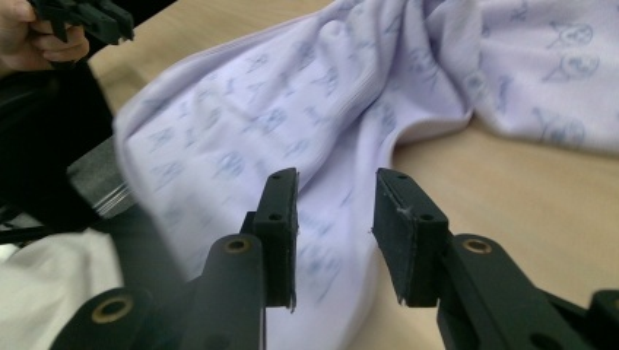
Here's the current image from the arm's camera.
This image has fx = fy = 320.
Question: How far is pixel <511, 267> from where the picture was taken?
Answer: About 60 millimeters

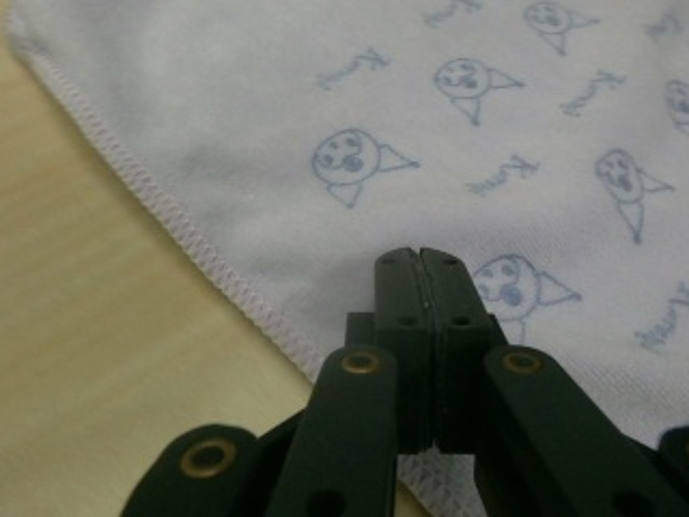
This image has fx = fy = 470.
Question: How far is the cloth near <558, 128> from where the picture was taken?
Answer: About 164 millimeters

